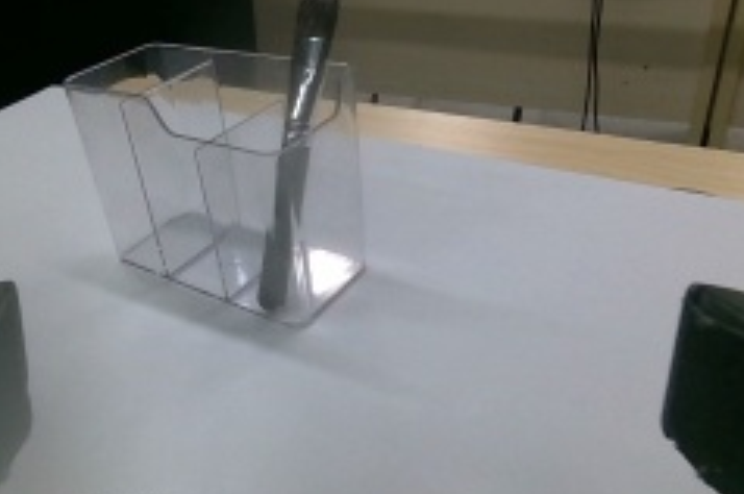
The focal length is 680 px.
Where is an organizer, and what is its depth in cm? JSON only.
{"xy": [232, 204], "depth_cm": 27.9}
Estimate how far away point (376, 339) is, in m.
0.288
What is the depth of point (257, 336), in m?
0.300
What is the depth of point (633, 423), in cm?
23.4
